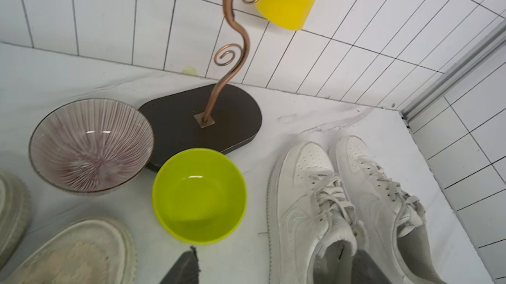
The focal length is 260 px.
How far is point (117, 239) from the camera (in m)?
0.25
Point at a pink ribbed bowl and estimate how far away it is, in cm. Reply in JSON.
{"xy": [90, 142], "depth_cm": 31.5}
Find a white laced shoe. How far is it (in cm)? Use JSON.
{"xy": [390, 212], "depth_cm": 35.4}
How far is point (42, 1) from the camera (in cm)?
35.4
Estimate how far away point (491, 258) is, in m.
0.57
